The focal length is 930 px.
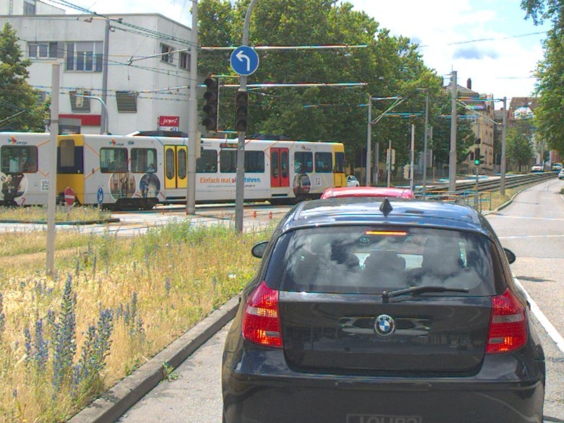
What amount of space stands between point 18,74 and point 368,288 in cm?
6255

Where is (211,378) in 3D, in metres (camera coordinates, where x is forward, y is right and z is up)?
(7.48, -0.56, -1.27)

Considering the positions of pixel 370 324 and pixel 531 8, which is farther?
pixel 531 8

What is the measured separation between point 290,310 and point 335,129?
71642 millimetres

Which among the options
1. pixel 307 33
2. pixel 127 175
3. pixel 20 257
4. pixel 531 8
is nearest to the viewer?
pixel 20 257

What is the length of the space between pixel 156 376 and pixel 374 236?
285cm

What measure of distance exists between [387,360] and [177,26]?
2751 inches

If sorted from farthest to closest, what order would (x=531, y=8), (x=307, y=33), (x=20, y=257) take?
(x=307, y=33), (x=531, y=8), (x=20, y=257)

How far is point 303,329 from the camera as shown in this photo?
4.52m

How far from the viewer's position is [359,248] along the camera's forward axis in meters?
6.14

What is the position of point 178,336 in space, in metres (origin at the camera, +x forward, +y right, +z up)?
(8.65, -0.95, -1.09)

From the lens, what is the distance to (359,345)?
4303 millimetres

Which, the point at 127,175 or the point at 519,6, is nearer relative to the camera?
the point at 519,6

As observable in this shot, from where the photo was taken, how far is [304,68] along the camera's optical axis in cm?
7281

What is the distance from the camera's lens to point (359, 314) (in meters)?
4.27

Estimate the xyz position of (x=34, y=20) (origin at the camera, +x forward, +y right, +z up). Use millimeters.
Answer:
(71674, -18788, 13870)

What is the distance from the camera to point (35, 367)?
6139 mm

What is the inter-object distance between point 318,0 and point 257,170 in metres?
27.5

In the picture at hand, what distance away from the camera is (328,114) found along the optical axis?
252 ft

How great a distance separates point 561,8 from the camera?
39201mm

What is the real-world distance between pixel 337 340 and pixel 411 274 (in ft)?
2.38

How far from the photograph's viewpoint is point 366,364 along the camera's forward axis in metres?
4.32

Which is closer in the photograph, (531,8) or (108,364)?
(108,364)
